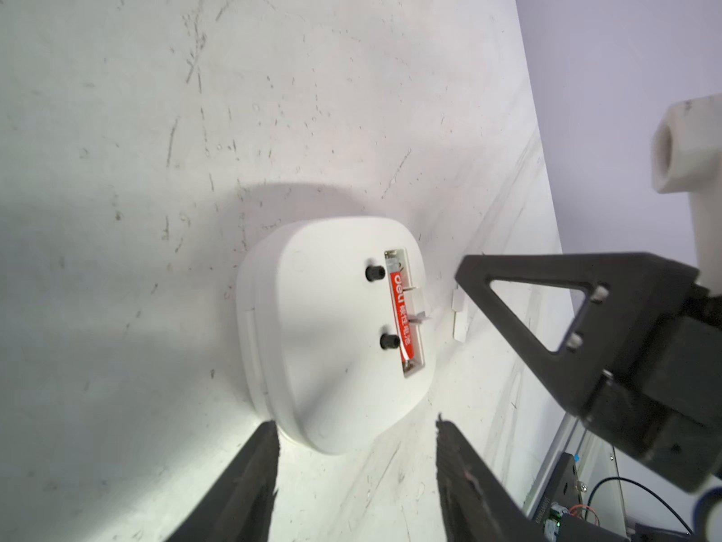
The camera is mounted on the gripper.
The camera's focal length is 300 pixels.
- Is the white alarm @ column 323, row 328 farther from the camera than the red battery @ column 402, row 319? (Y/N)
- N.
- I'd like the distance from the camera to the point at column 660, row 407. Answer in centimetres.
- 10.0 centimetres.
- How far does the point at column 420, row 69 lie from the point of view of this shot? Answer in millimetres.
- 250 millimetres.
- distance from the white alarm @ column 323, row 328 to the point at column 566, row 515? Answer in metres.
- 0.364 metres.
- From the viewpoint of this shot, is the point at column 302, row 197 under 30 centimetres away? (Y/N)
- Y.
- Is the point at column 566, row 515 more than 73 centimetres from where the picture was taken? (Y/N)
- N.
